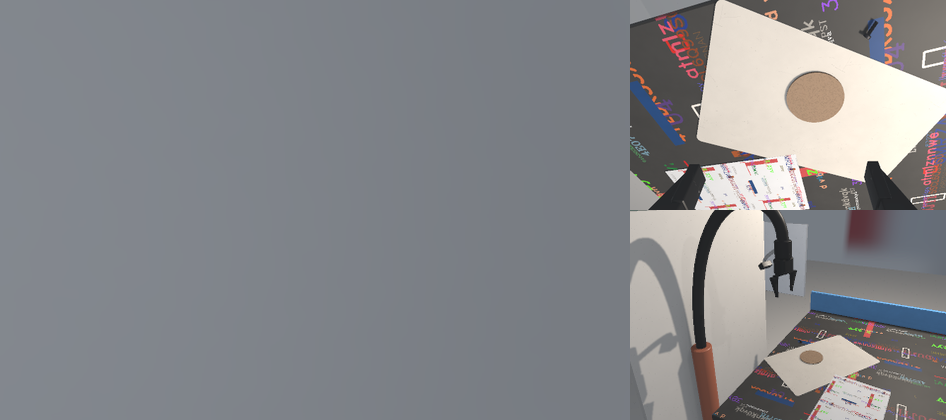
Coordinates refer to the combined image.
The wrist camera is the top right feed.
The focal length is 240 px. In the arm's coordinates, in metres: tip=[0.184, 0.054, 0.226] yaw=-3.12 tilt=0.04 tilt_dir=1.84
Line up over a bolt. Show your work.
Bolt: at (870, 30)
Spot straight below the gripper: (791, 24)
Offset right in the image ≈ 0.114 m
Offset up in the image ≈ -0.008 m
Image right, in the arm's axes = (cos(yaw), sin(yaw)) = (cos(-3.12), sin(-3.12)) = (-1.000, -0.022)
Image up, in the arm's axes = (-sin(yaw), cos(yaw)) = (0.022, -1.000)
Move = offset right × image right + offset up × image up = 0.114 × (-1.000, -0.022) + (-0.008) × (0.022, -1.000) = (-0.114, 0.005) m
Target = tip + move = (0.184, 0.054) + (-0.114, 0.005) = (0.070, 0.059) m
Distance to move = √((-0.114)² + 0.005²) = 0.114 m
Lined up already (within 0.02 m)? 0.114 ≥ 0.02, so no
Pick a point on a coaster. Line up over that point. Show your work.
Coaster: at (815, 96)
Spot straight below the gripper: (791, 24)
Offset right in the image ≈ 0.038 m
Offset up in the image ≈ -0.118 m
Image right, in the arm's axes = (cos(yaw), sin(yaw)) = (cos(-3.12), sin(-3.12)) = (-1.000, -0.022)
Image up, in the arm's axes = (-sin(yaw), cos(yaw)) = (0.022, -1.000)
Move = offset right × image right + offset up × image up = 0.038 × (-1.000, -0.022) + (-0.118) × (0.022, -1.000) = (-0.041, 0.117) m
Target = tip + move = (0.184, 0.054) + (-0.041, 0.117) = (0.143, 0.171) m
Distance to move = √((-0.041)² + 0.117²) = 0.124 m
Lined up already (within 0.02 m)? 0.124 ≥ 0.02, so no
